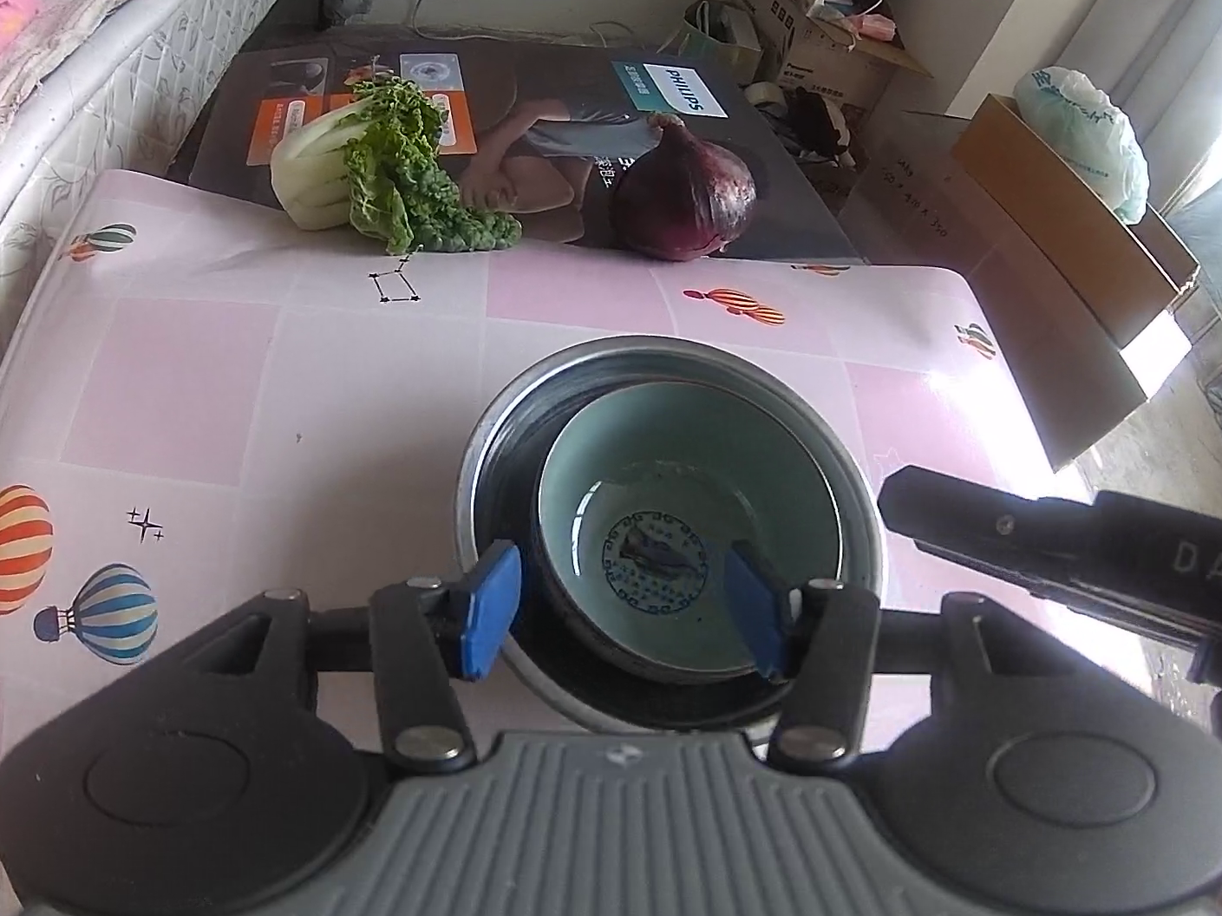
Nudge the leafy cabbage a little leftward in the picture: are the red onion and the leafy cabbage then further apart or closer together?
further apart

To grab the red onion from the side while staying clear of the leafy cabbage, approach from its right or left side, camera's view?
right

